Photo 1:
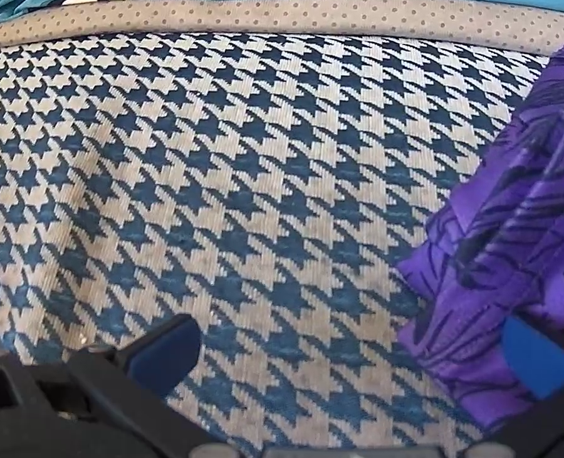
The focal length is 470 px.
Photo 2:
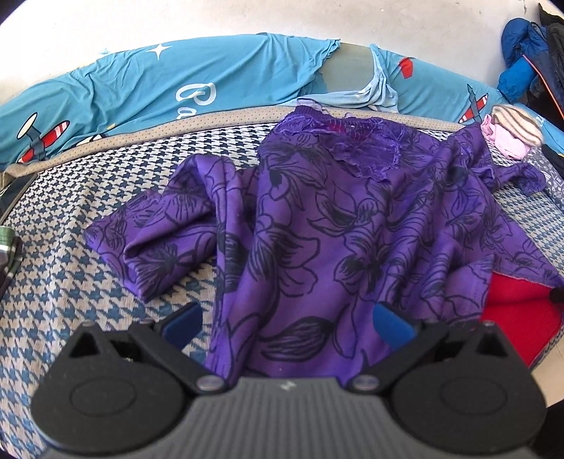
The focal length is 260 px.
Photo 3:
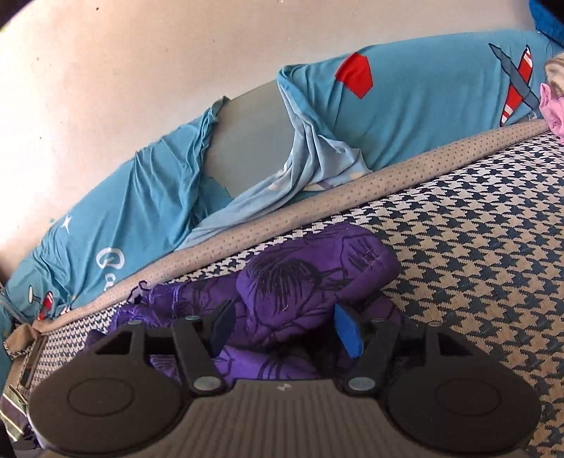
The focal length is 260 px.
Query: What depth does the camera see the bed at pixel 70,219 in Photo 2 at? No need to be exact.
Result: 24 cm
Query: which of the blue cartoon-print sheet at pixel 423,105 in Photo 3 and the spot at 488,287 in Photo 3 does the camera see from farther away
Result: The blue cartoon-print sheet at pixel 423,105 in Photo 3
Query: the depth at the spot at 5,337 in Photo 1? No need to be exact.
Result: 18 cm
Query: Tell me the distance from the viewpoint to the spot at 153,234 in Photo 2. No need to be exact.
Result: 21 cm
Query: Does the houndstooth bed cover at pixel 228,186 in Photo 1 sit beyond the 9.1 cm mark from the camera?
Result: Yes
